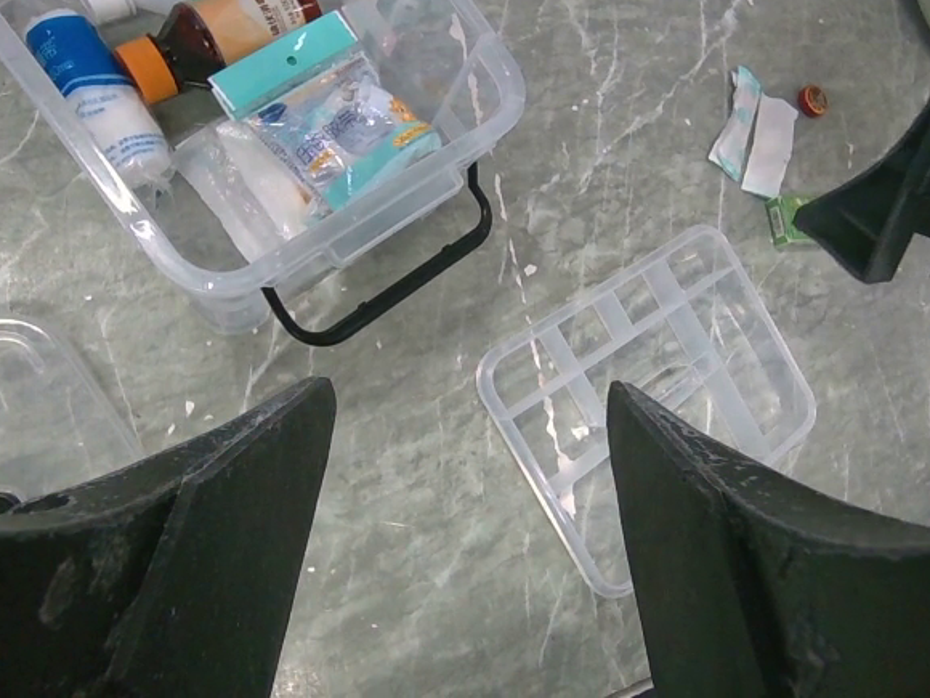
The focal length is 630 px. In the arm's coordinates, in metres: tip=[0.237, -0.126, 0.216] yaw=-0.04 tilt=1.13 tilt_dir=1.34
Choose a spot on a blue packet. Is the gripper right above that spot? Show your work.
Blue packet: at (326, 113)
Going straight down, the gripper lands at: (358, 430)
Offset right in the picture: about -0.031 m
Offset up in the picture: about 0.154 m
Picture right, in the arm's axes = (cos(yaw), sin(yaw)) = (cos(-0.04), sin(-0.04)) = (0.999, -0.040)
Picture up, in the arm's axes = (-sin(yaw), cos(yaw)) = (0.040, 0.999)
Move = offset right * picture right + offset up * picture up = -0.031 * (0.999, -0.040) + 0.154 * (0.040, 0.999) = (-0.025, 0.155) m
Target = tip + move = (0.237, -0.126) + (-0.025, 0.155) = (0.212, 0.029) m
Distance to move = sqrt((-0.025)^2 + 0.155^2) = 0.157 m
Lined up (within 0.02 m)? 0.157 >= 0.02, so no
